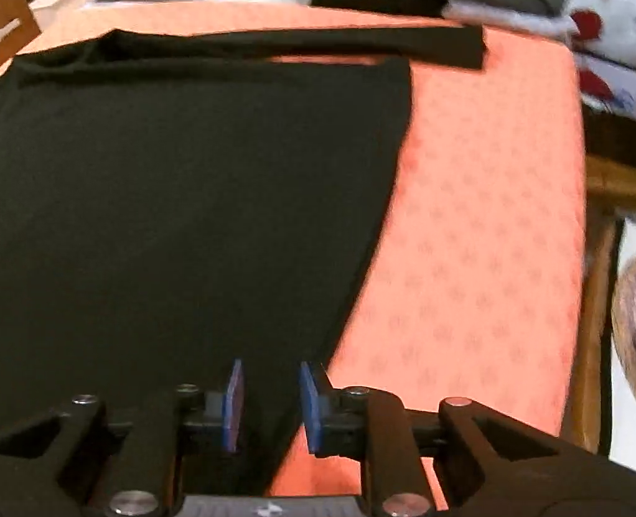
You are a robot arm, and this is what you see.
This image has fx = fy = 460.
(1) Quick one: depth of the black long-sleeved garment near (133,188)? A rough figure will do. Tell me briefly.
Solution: Roughly 349 mm.
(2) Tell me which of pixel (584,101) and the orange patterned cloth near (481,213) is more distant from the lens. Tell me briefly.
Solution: Pixel (584,101) is farther.
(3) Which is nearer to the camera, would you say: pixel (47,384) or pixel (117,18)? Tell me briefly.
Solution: That's pixel (47,384).
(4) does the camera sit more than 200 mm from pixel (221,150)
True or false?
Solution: True.
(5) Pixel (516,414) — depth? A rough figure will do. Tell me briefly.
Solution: About 226 mm.
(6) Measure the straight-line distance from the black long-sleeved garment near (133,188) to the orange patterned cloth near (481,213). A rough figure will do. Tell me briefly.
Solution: 267 mm
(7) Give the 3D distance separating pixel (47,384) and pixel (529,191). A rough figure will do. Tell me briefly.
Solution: That's roughly 358 mm.
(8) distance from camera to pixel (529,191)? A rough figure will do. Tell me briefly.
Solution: Pixel (529,191) sits about 320 mm away.
